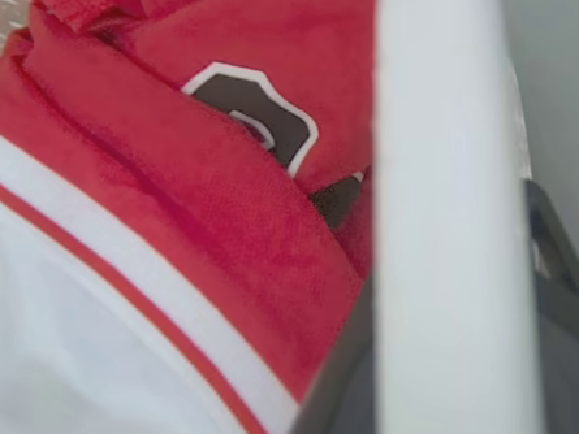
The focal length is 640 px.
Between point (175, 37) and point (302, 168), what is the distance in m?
0.044

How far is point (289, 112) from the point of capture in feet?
0.522

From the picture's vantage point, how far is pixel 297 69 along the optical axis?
156mm

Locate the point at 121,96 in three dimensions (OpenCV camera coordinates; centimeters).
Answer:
(-3.8, -2.9, 16.1)

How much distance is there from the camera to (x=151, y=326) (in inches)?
5.80

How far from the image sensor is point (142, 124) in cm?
15.9

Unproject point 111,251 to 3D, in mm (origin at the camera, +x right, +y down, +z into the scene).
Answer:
(-37, 7, 152)

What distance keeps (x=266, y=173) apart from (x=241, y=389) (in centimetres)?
4.8

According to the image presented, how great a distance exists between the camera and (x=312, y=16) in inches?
6.04

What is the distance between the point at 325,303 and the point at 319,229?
17 millimetres

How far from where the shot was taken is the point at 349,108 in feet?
0.520

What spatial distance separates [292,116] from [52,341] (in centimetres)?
7.2

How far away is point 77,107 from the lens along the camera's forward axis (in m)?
0.164

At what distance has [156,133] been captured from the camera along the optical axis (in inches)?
6.21

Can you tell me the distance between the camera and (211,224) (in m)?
0.154

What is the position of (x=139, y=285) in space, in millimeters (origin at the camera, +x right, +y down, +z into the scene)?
(-30, 14, 149)
